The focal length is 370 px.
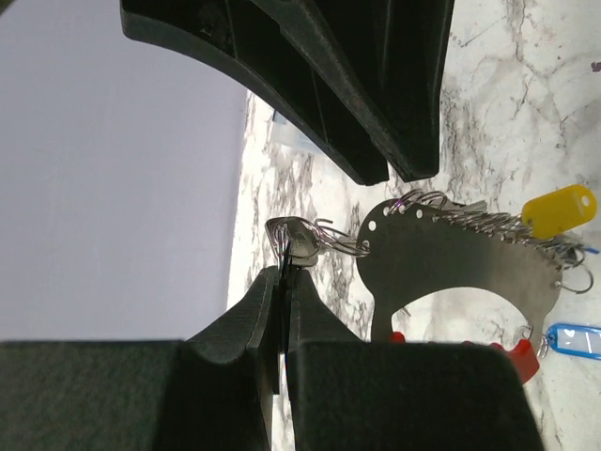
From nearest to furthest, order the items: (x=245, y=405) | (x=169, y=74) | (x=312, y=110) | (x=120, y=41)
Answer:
(x=245, y=405) → (x=312, y=110) → (x=120, y=41) → (x=169, y=74)

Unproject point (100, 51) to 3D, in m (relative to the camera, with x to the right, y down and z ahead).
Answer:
(-0.319, -0.281, 0.572)

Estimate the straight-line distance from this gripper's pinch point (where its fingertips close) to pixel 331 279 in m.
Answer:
0.345

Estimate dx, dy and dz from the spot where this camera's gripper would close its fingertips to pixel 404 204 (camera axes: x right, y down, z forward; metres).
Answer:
(0.052, -0.030, 0.016)

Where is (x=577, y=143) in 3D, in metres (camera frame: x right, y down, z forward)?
(0.209, -0.066, 0.277)

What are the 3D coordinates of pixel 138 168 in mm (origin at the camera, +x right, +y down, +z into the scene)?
(-280, -104, 620)

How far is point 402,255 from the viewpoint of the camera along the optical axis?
16.4cm

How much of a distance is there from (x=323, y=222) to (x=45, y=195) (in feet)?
1.358

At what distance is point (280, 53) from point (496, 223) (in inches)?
5.03

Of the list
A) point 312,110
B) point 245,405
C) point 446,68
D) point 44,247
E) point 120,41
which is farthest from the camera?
point 120,41

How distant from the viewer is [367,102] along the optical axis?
0.390 feet

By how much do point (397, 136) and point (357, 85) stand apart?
0.072 feet

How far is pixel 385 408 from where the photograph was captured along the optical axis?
3.1 cm

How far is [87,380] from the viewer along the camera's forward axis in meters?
0.032

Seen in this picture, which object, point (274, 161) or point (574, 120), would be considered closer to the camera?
point (574, 120)

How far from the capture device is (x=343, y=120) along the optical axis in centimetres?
15.6

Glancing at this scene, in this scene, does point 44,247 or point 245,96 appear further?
point 245,96

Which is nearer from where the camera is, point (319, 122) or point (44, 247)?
point (319, 122)

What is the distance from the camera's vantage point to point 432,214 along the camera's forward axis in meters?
0.170

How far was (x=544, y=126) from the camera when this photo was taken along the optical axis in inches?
11.69

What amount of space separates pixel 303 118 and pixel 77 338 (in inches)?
23.57

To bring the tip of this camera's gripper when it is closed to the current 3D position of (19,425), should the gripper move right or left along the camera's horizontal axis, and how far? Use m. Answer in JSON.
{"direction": "left", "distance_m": 0.017}

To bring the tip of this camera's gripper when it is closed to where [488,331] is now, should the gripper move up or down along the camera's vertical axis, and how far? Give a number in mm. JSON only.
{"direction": "down", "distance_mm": 70}

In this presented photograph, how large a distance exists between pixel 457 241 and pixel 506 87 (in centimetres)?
22.4

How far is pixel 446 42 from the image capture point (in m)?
0.125

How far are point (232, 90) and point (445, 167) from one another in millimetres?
495

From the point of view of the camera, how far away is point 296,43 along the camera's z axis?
0.114m
